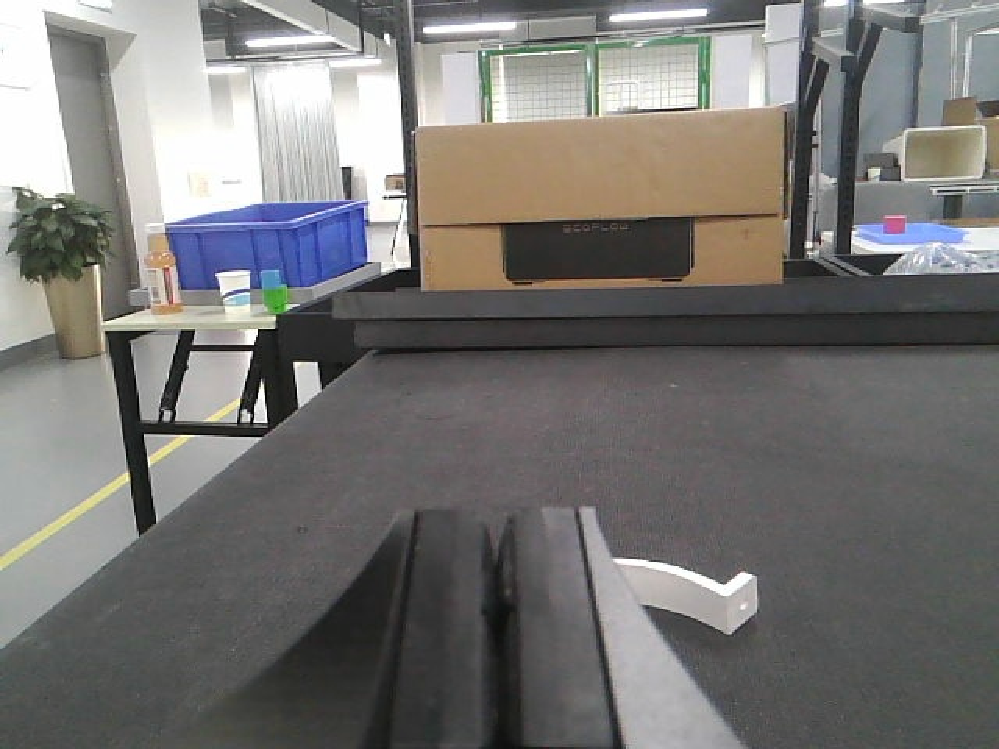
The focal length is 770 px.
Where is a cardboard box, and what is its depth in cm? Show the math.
Location: (643, 198)
Endpoints: (420, 212), (783, 195)
Apparent size = sqrt((783 - 420)^2 + (212 - 195)^2) = 363 px
True size ≈ 48.3 cm
Depth = focal length * true size / apparent size = 770 * 48.3 / 363 = 102.5 cm
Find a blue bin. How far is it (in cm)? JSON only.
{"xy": [314, 241], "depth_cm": 158.8}
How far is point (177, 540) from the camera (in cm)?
55.6
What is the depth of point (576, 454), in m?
0.66
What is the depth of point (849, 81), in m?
1.69
